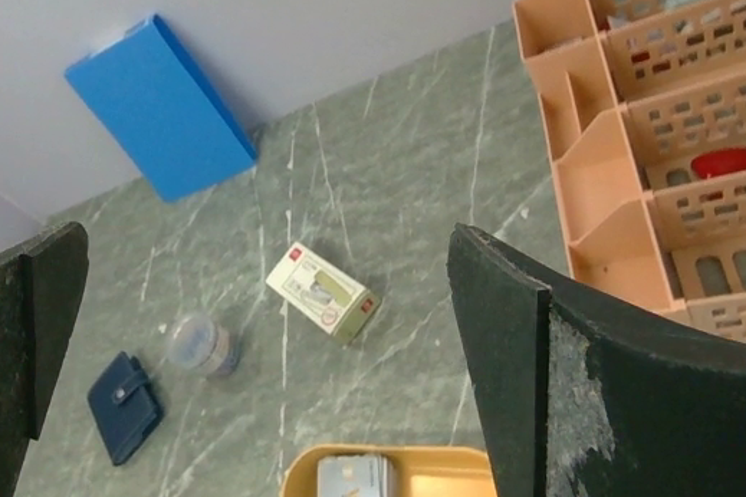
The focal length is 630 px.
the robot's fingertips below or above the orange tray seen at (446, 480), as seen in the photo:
above
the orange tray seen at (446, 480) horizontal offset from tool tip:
right 0.125m
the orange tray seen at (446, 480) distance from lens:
0.475m
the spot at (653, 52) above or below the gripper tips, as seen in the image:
above
